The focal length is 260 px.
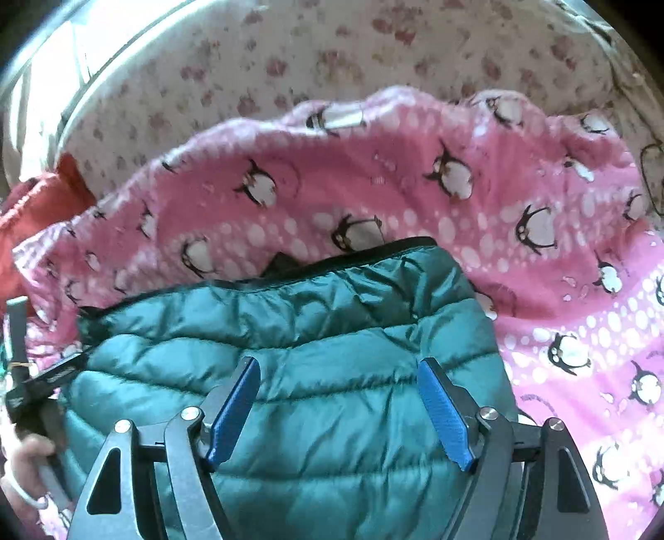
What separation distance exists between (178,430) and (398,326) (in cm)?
12.2

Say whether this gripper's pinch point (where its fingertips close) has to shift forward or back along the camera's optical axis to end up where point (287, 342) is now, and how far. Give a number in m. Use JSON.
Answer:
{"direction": "forward", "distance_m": 0.022}

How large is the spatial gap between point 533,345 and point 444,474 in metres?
0.18

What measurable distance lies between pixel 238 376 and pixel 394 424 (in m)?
0.07

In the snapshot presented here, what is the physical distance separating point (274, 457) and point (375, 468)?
0.05 metres

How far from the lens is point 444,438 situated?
7.6cm

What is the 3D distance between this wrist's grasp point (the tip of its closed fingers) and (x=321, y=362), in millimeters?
10

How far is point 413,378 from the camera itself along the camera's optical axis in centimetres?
12.2

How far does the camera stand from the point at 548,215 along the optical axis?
188 millimetres

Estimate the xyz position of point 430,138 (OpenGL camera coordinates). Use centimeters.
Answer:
(8.6, 14.0, -18.8)

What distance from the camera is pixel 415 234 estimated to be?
0.732 feet

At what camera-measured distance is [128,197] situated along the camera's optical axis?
0.26 metres

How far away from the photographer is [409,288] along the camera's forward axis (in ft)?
0.50

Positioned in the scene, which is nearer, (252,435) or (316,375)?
(252,435)

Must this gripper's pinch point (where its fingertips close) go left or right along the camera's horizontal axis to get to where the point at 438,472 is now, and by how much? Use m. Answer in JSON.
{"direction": "right", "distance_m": 0.047}

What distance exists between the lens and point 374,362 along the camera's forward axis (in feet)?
0.43

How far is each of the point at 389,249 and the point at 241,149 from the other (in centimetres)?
17.3

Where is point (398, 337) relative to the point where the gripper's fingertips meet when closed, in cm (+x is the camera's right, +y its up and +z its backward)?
(3.5, 1.2, -1.0)

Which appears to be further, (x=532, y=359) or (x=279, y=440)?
(x=532, y=359)

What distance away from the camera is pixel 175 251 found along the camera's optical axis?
27.6 cm

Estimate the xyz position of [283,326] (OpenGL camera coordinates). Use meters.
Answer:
(-0.032, -0.020, -0.156)

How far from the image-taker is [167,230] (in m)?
0.27

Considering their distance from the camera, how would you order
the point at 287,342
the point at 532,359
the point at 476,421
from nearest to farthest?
1. the point at 476,421
2. the point at 287,342
3. the point at 532,359

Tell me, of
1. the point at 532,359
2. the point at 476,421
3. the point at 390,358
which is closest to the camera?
the point at 476,421

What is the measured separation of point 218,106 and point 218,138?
77 mm

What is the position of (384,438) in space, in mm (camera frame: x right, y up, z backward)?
(23, -68, -106)

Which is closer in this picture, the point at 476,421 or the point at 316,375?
the point at 476,421
